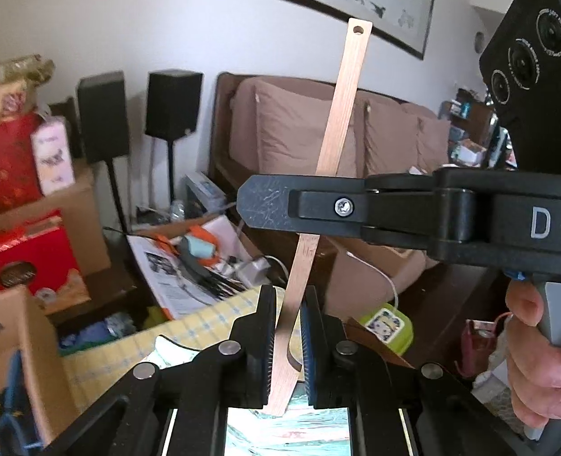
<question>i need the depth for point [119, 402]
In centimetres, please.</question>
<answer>5.5 centimetres</answer>
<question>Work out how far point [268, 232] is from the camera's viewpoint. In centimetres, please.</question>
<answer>78.9 centimetres</answer>
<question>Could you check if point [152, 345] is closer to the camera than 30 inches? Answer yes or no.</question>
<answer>yes</answer>
